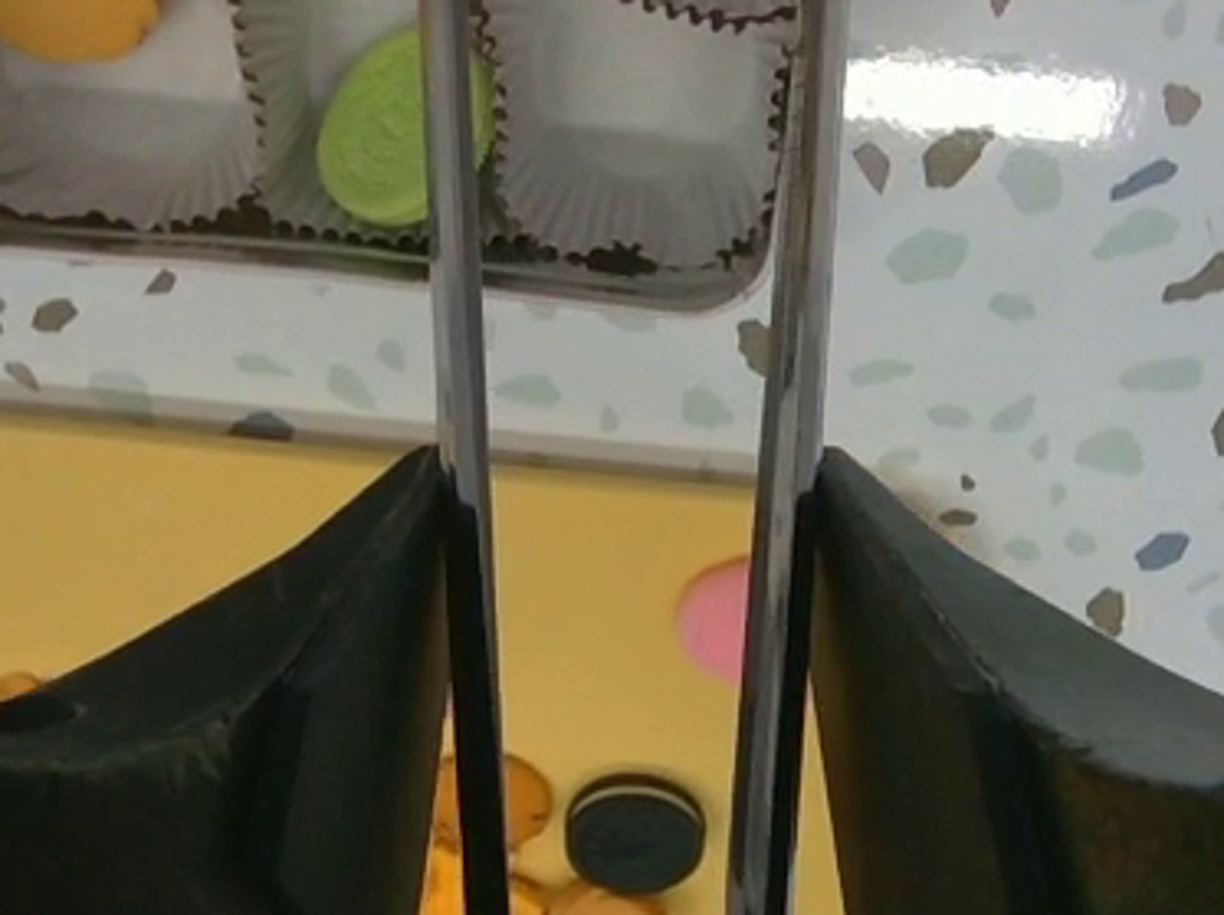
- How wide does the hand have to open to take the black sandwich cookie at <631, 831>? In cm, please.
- Probably around 4.4 centimeters.
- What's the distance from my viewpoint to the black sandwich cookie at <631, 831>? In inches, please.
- Close to 16.2 inches.
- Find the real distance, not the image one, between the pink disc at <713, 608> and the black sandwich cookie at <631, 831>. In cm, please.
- Close to 9.3 centimeters.
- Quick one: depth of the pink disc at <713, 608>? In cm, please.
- It's 37.2 centimeters away.
